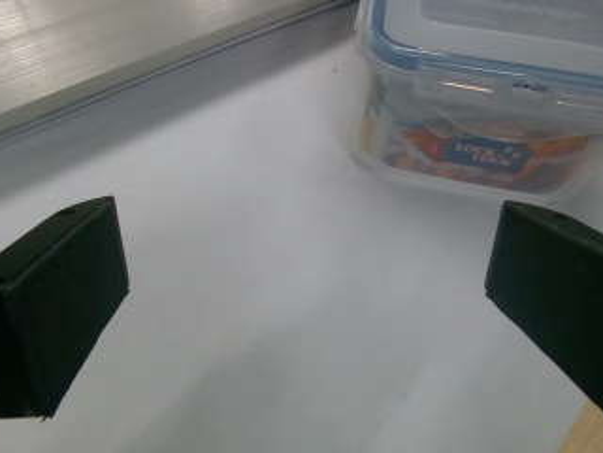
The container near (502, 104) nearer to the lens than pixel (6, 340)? No.
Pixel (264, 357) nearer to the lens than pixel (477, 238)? Yes.
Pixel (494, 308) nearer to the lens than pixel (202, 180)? Yes.
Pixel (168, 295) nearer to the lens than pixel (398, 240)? Yes.
